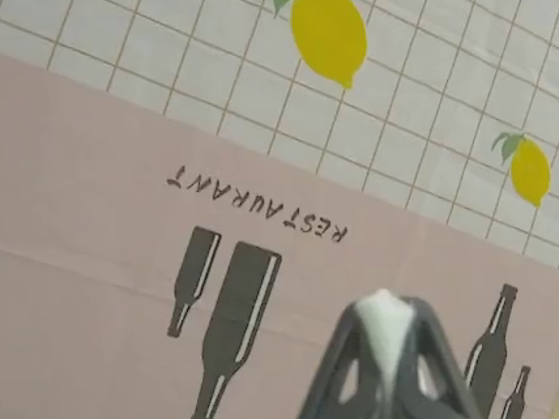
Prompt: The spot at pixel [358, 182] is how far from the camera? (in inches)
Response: ~25.1 in

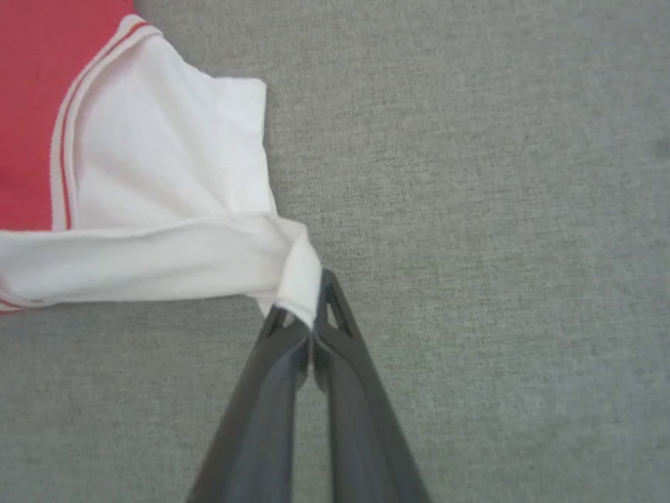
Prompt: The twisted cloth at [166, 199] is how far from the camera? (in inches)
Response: ~5.6 in

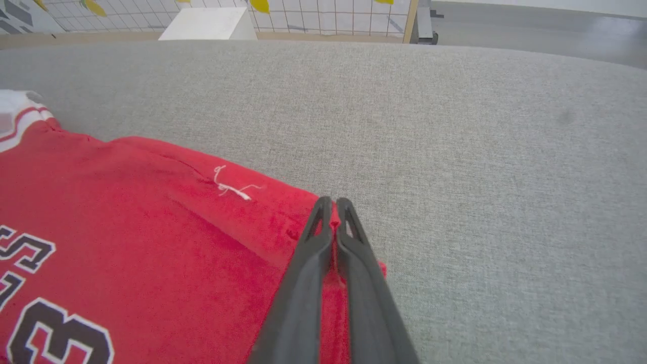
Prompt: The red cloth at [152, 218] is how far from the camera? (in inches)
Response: ~6.8 in

